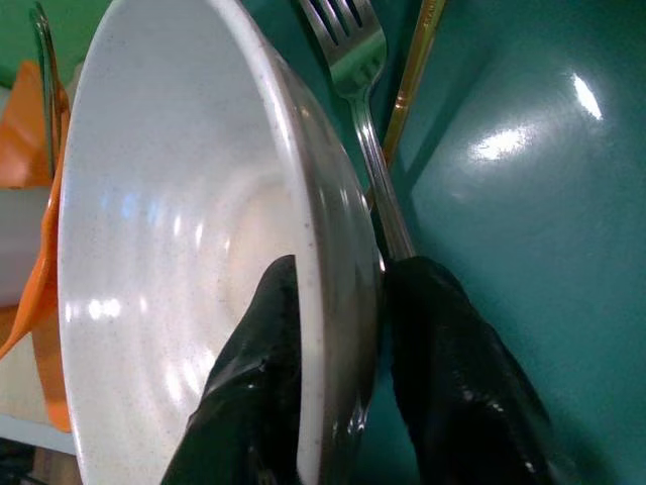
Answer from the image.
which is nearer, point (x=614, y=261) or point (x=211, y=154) Point (x=614, y=261).
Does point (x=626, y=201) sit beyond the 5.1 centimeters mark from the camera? Yes.
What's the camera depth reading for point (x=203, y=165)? Around 14.8 centimeters.
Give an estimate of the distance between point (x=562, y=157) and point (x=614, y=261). Around 2.9 centimeters.
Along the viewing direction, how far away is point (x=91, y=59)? Around 12.4 centimeters.
